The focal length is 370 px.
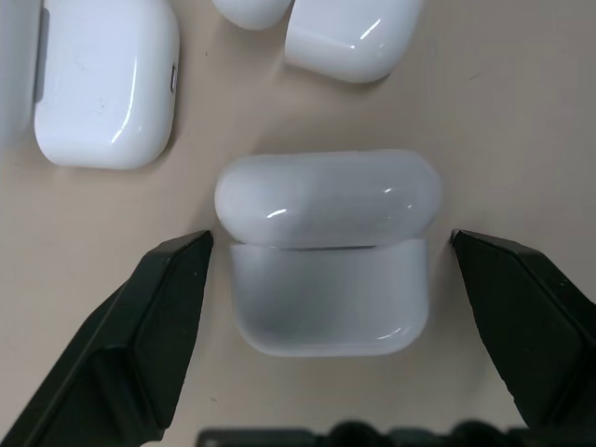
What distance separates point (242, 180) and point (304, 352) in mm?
42

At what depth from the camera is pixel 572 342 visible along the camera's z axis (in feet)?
0.20

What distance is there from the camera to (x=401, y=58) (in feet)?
0.28

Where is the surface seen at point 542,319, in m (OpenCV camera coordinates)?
(0.045, 0.018, 0.066)

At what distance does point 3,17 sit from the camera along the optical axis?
7.4 centimetres

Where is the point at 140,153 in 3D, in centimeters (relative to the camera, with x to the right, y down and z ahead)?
(-3.9, -1.8, 8.9)

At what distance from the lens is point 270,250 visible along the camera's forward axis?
3.32 inches

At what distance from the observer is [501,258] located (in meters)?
0.08

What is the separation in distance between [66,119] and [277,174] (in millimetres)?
53

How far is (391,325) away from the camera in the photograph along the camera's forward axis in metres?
0.09

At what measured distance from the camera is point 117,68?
0.08 meters

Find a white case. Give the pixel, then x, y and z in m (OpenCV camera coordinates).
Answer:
(325, 307), at (0.006, 0.019, 0.085)

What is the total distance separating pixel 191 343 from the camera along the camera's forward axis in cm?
8.2

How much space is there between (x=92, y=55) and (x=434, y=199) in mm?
84

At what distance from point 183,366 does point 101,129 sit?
57 mm
